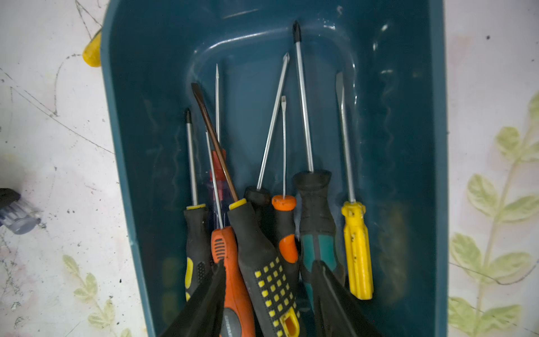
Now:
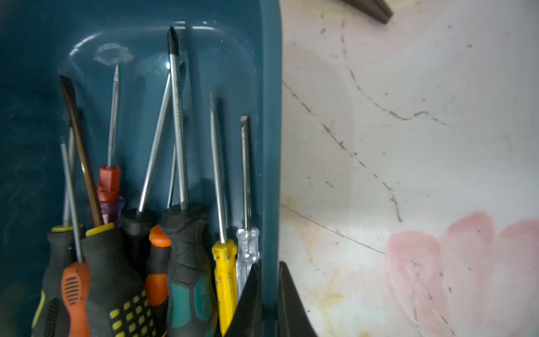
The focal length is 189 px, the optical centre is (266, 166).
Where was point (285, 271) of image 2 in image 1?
on the gripper
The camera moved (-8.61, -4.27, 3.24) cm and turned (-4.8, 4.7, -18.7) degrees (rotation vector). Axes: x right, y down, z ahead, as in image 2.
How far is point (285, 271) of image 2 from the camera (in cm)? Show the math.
In image 1: it moves with the camera, so can't triangulate
Depth: about 8.4 cm
